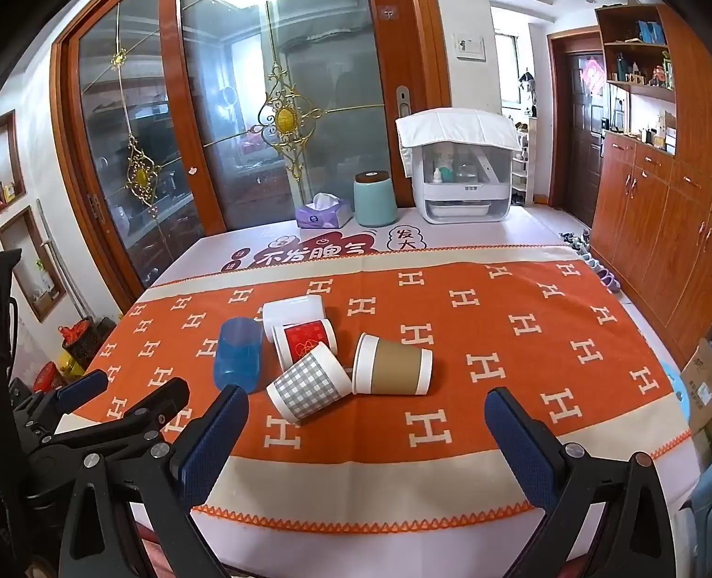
[INFO] sensor-to-surface at [243, 235] distance: 0.89 m
[INFO] sensor-to-surface at [152, 391] distance: 0.38 m
[INFO] sensor-to-surface at [471, 165] distance: 0.64 m
[INFO] sensor-to-surface at [204, 234] distance: 1.07 m
